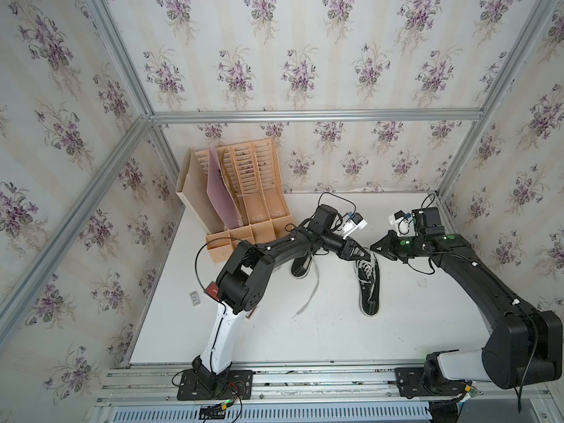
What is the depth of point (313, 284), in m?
0.945
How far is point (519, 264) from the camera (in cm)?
85.3
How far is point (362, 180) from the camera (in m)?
1.232
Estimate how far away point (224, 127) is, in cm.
102.0
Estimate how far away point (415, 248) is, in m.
0.696
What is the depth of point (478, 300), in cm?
50.4
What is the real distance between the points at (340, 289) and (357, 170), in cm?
54.1
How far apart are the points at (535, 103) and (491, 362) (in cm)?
76.2
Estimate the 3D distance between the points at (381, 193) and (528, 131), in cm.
56.7
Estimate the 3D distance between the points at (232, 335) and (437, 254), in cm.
50.0
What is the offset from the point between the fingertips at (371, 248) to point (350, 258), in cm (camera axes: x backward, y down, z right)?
2.1, 2.8, -6.8
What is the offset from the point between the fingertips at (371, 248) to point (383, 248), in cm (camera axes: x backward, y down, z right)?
9.6, -1.1, 1.2
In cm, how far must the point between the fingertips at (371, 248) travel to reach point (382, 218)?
9.9
